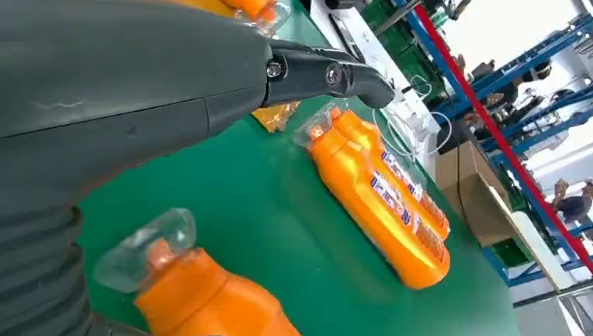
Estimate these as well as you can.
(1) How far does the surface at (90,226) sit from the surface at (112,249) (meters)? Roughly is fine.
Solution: Approx. 0.02 m.
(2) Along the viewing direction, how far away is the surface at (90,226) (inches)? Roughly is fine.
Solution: Approx. 9 in.
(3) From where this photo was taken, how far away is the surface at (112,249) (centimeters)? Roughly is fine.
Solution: Approx. 22 cm.
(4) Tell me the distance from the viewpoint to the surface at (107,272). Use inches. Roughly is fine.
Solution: Approx. 8 in.
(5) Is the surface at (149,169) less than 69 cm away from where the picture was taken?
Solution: Yes.
